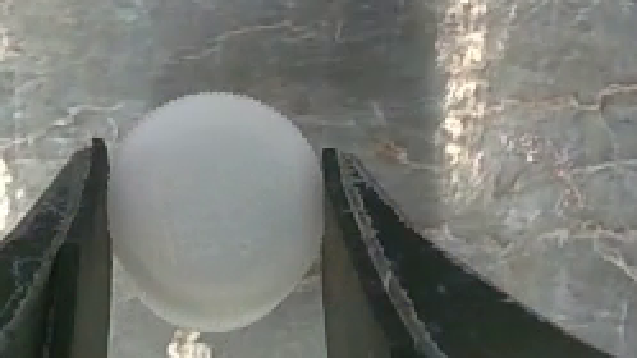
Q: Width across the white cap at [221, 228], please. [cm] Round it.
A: 3 cm
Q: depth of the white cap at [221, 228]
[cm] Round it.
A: 14 cm
